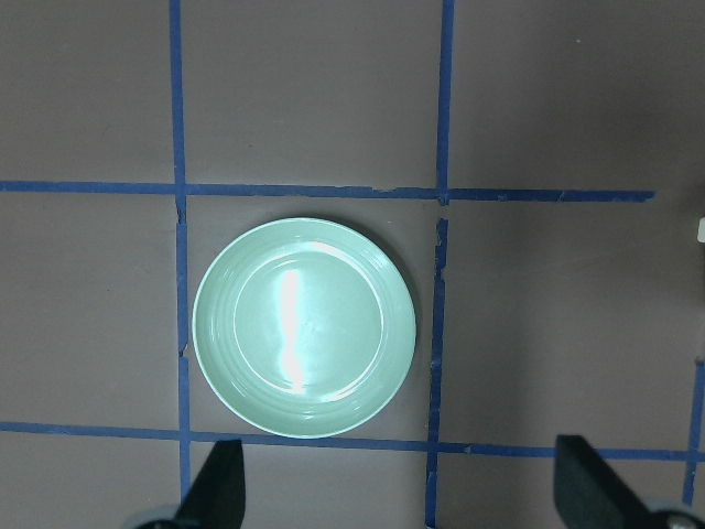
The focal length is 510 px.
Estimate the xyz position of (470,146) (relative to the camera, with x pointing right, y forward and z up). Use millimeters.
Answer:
(102, 459, 106)

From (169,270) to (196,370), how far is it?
0.334 ft

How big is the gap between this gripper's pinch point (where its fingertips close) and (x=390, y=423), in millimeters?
351

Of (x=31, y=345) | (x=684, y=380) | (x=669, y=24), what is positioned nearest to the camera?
(x=669, y=24)

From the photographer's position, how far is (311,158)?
0.47 m

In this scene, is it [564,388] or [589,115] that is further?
[564,388]

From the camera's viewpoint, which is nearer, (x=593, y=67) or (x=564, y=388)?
(x=593, y=67)

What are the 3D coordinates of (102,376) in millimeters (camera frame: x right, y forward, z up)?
(-253, 507, -112)

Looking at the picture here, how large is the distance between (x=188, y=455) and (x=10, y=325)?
0.721ft

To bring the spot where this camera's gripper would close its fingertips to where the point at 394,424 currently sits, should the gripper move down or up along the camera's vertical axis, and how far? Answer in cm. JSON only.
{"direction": "down", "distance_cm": 9.9}

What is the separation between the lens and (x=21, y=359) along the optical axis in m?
0.51

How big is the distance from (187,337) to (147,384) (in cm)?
6.5

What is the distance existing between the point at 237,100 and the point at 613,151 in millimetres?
341

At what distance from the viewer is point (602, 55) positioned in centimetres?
44.3

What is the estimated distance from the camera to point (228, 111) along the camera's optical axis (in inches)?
18.41

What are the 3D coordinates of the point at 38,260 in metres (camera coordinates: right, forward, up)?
(-0.311, 0.496, 0.003)

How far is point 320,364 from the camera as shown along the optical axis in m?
0.49

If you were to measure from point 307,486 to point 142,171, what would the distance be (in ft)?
1.14

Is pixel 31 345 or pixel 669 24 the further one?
pixel 31 345

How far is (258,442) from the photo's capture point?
507mm

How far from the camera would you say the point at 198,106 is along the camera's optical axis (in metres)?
0.47

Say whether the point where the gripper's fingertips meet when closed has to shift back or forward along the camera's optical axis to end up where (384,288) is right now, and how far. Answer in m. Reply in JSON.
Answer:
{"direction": "forward", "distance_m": 0.314}

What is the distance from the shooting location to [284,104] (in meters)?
0.46

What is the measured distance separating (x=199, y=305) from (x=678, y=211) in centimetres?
44.4

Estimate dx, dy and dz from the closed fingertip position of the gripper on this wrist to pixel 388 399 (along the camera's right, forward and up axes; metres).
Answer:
(0.017, 0.316, -0.069)

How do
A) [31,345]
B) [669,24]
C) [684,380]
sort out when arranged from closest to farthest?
1. [669,24]
2. [684,380]
3. [31,345]

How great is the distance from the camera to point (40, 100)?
1.560 feet
